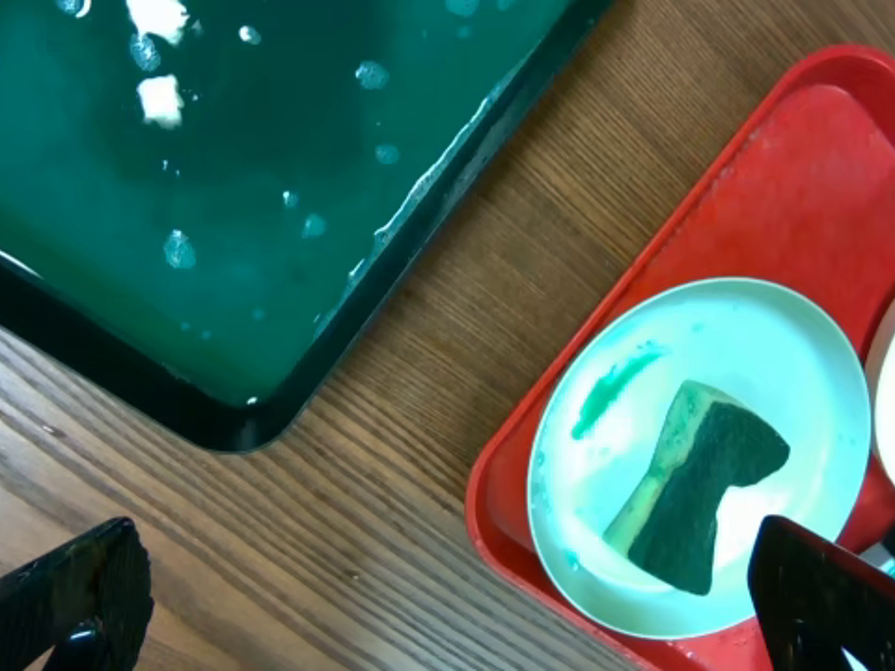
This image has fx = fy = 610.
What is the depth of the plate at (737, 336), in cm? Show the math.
True size ≈ 18.5 cm
Edge pixels: (557, 587), (834, 323)
Size in pixels = √((834 − 557)² + (587 − 323)²) = 383 px
Depth = focal length × true size ÷ size in pixels = 610 × 18.5 ÷ 383 = 29.5 cm
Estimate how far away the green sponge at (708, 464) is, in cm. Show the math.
True size ≈ 8.8 cm
Edge pixels: (646, 571), (743, 407)
Size in pixels = √((743 − 646)² + (571 − 407)²) = 191 px
Depth = focal length × true size ÷ size in pixels = 610 × 8.8 ÷ 191 = 28.1 cm
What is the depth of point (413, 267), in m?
0.264
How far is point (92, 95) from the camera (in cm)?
22.3
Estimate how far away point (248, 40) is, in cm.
23.0
